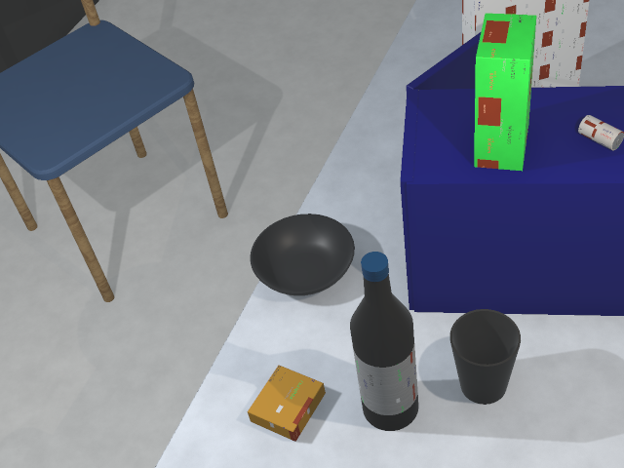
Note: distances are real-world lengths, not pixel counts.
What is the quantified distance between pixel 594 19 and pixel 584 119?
70.4 centimetres

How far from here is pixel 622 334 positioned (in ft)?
4.012

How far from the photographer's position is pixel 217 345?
2.116 m

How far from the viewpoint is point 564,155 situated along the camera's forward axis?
1.102 m

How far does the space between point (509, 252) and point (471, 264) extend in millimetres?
57

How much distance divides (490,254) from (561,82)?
0.448 m

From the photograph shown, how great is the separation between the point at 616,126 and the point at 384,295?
1.290 ft

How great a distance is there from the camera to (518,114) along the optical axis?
1.028 meters

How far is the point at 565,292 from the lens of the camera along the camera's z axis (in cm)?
122.0

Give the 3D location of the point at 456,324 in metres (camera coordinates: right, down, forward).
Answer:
(0.187, 0.116, 1.138)

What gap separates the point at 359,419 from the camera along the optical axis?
118.6cm

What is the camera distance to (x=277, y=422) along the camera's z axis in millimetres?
1168

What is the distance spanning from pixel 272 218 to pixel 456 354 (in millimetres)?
1317

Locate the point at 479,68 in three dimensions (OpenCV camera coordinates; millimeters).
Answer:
(188, -186, 994)

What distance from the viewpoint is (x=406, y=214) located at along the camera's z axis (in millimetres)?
1148

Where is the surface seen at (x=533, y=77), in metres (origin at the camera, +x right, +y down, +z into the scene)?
(0.367, -0.259, 1.456)

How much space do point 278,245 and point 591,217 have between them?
0.497 meters

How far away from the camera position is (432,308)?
1283 millimetres
